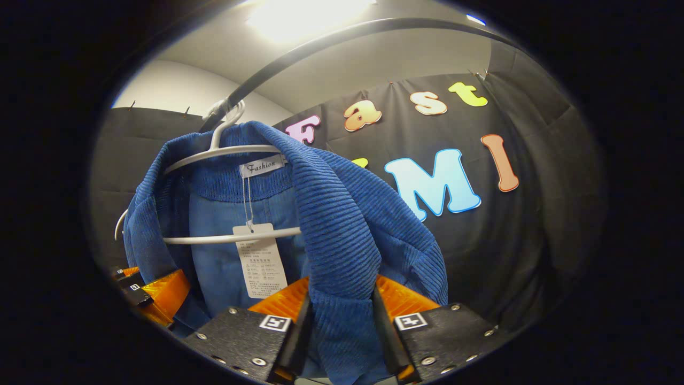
Input: Between the point at (x=313, y=171) and the point at (x=298, y=131), which is at greater depth?
Output: the point at (x=298, y=131)
Input: what is distance between the point at (x=313, y=171) and the point at (x=306, y=220)
Output: approx. 1.4 in
Input: Find the distance between the point at (x=310, y=313) and the camera.
Output: approx. 3.2 in
Input: Between the point at (x=342, y=122) and the point at (x=471, y=147), which is at greater depth?
Output: the point at (x=342, y=122)
